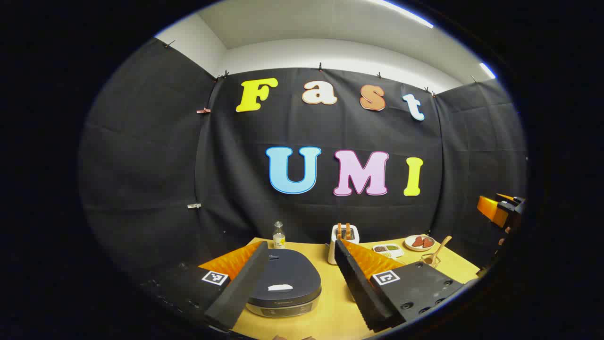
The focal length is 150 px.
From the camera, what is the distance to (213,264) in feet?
0.256

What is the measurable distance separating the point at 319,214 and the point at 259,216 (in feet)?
1.180

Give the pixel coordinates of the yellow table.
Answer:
[337,307]

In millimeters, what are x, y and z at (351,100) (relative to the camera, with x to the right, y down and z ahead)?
(331, -536, 850)

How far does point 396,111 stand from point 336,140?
54.4 centimetres

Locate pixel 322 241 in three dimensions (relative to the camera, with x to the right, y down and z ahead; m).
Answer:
(0.130, 0.482, 0.840)

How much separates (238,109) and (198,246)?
42.99 inches

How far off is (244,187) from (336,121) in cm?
72.5

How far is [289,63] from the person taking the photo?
927 millimetres

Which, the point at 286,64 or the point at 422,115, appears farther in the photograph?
the point at 286,64

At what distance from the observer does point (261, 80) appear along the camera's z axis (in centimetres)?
89.7

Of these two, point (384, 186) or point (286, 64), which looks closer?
point (384, 186)

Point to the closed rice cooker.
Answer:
(283, 285)

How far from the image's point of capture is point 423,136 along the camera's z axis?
2.643 feet

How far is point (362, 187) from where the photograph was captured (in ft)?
2.761

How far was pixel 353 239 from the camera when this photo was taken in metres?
0.567

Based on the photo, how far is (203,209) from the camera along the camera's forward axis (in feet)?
2.694

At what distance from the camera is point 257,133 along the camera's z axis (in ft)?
2.898
